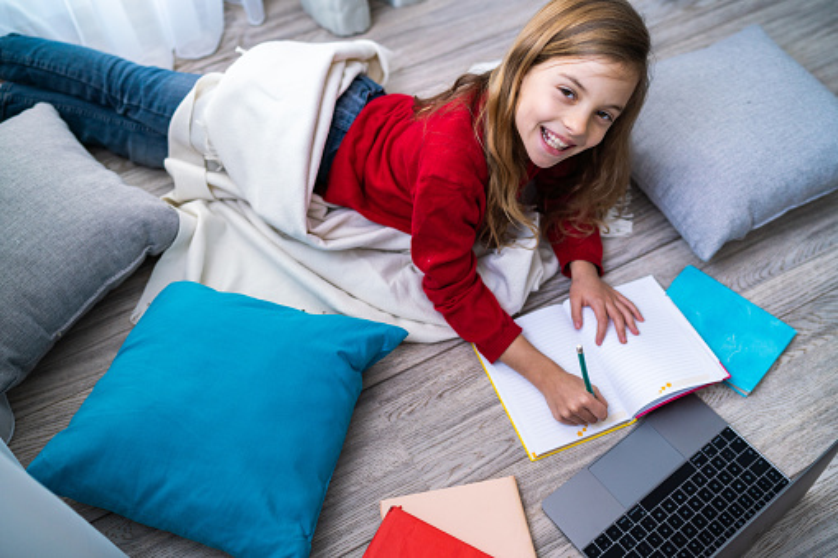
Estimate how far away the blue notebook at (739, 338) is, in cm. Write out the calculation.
Edge pixels: (667, 288), (771, 366)
True span ≈ 22.6 cm
Span in the image = √((771 − 667)² + (366 − 288)²) = 130 px
Focal length ≈ 630 px
Distance = focal length × true span / span in the image = 630 × 22.6 / 130 = 109.5 cm
